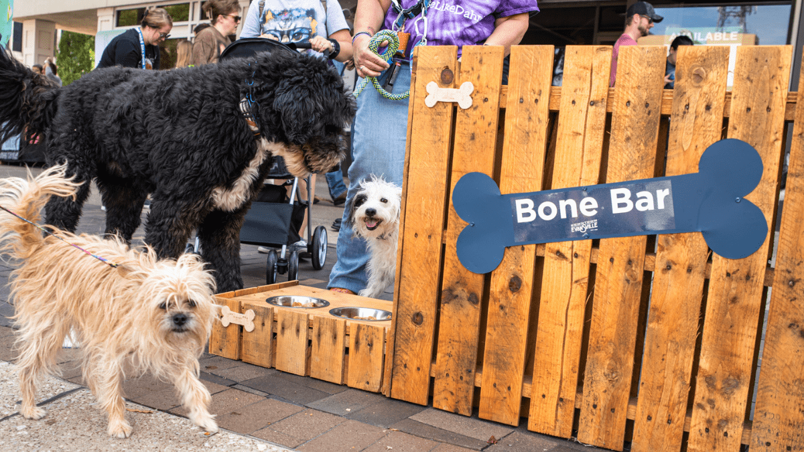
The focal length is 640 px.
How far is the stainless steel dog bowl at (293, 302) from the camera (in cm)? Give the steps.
Endpoints: (266, 301), (329, 302)
Actual size ≈ 35.1 cm
Size in the image = √((329 - 266)² + (302 - 301)²) = 63 px
Distance = focal length · actual size / size in the image = 640 · 35.1 / 63 = 356.6 cm
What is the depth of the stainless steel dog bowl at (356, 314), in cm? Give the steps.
Endpoints: (329, 311), (391, 316)
Actual size ≈ 34.1 cm
Size in the image = √((391 - 329)² + (316 - 311)²) = 62 px
Distance = focal length · actual size / size in the image = 640 · 34.1 / 62 = 352.0 cm
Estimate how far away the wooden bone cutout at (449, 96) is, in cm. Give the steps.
Endpoints: (425, 89), (473, 91)
Actual size ≈ 19.9 cm
Size in the image = √((473 - 425)² + (91 - 89)²) = 48 px
Distance = focal length · actual size / size in the image = 640 · 19.9 / 48 = 265.3 cm
